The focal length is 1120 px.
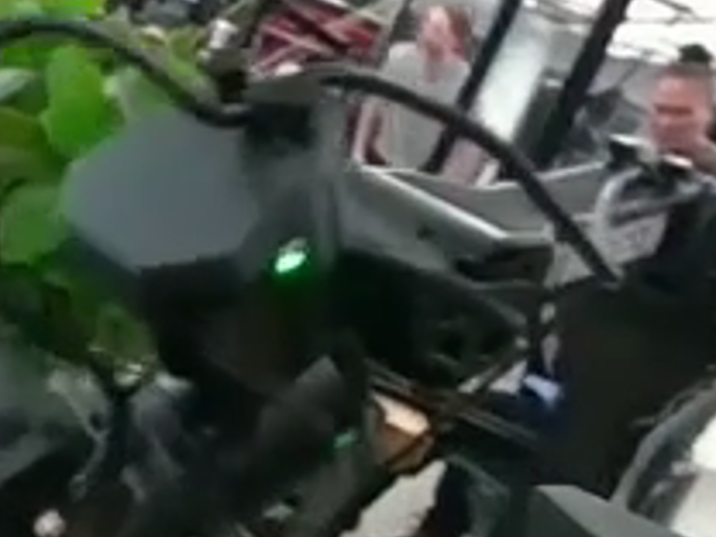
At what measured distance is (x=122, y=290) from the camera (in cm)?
28.3

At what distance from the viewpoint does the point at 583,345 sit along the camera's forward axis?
591mm

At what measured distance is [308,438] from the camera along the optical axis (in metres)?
0.330

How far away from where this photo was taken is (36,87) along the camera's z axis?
0.426 meters

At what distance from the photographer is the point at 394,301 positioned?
346 mm

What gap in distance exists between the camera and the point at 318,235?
1.012ft

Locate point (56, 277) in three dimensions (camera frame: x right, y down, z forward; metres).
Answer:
(-0.121, 0.003, 0.434)

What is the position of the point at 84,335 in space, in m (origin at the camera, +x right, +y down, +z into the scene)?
(-0.115, 0.028, 0.454)

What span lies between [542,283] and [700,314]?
17.8cm

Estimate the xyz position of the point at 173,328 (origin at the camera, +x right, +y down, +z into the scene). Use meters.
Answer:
(-0.049, 0.016, 0.292)

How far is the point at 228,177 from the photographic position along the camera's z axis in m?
0.299

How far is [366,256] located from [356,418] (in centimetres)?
5.0

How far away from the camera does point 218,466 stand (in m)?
0.321

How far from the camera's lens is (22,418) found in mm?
295
